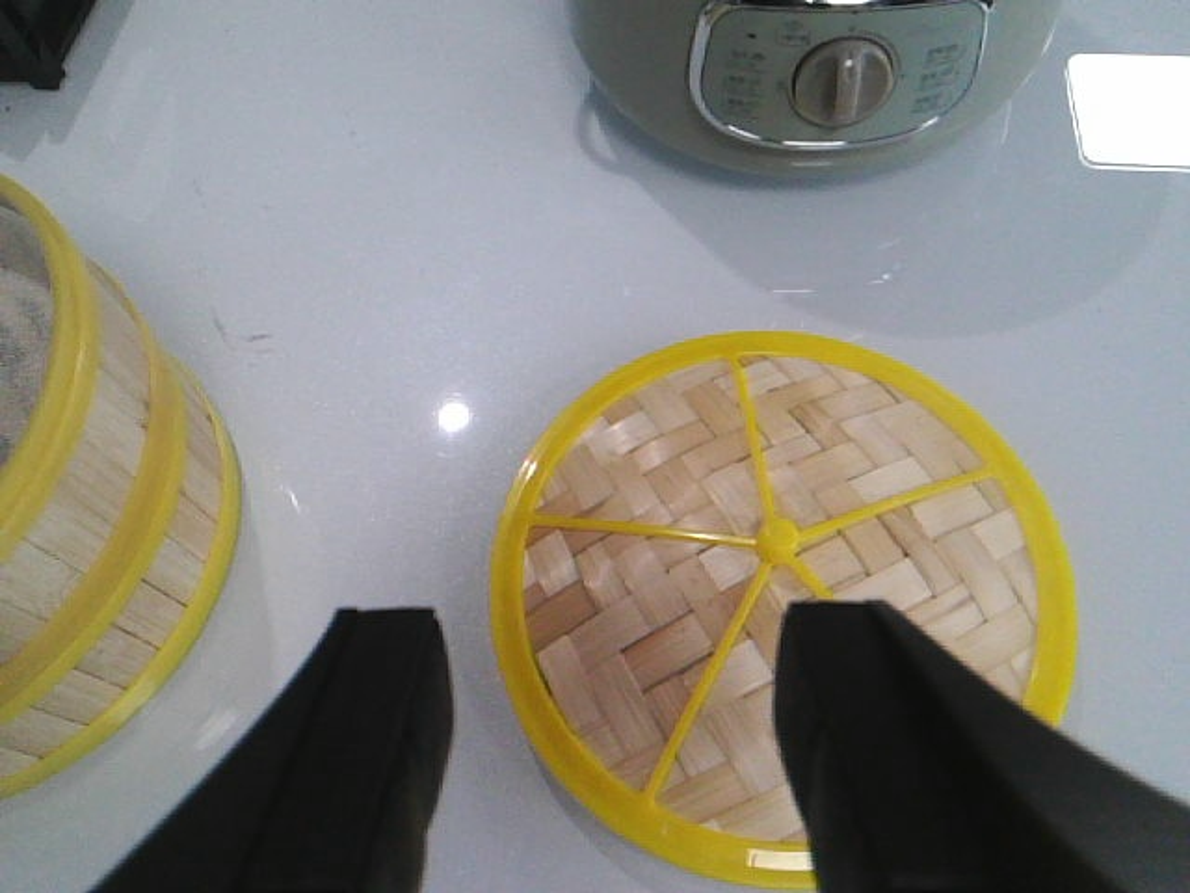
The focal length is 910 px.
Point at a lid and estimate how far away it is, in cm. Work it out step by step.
Pixel: (740, 475)
Edges: (536, 748), (997, 437)
Apparent size = √((997 − 536)² + (748 − 437)²) = 556 px
True size ≈ 22.2 cm
Distance = focal length × true size ÷ apparent size = 910 × 22.2 ÷ 556 = 36.3 cm
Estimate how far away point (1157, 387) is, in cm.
40.8
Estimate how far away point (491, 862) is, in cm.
33.2
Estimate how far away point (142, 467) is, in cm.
32.8
